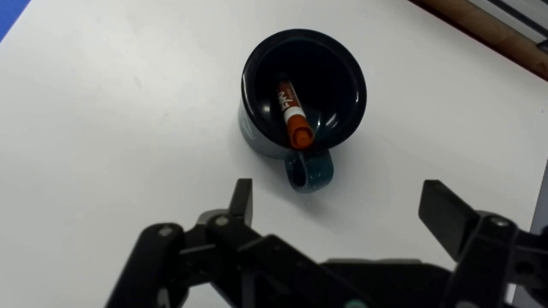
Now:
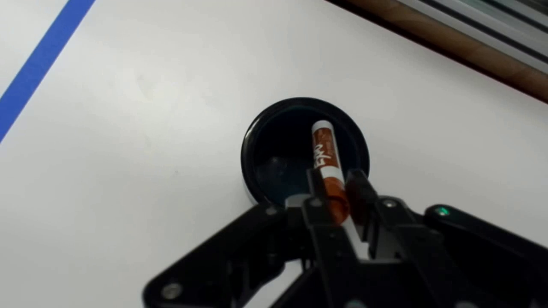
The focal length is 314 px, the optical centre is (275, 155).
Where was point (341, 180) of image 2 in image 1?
moved
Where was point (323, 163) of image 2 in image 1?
moved
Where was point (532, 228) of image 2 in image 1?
[506, 188]
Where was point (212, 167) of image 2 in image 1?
[202, 112]
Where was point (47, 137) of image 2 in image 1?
[31, 70]
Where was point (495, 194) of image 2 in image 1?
[475, 155]
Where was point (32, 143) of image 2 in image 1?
[15, 75]
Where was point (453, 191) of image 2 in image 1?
[436, 150]
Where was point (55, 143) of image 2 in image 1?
[39, 76]
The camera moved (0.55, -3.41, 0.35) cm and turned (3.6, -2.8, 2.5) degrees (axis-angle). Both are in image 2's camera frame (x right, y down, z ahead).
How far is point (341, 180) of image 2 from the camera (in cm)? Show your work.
Match in image 1: it moved, so can't triangulate
Depth ≈ 17.3 cm
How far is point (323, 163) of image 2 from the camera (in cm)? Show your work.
Match in image 1: it moved, so can't triangulate
Depth ≈ 18.8 cm
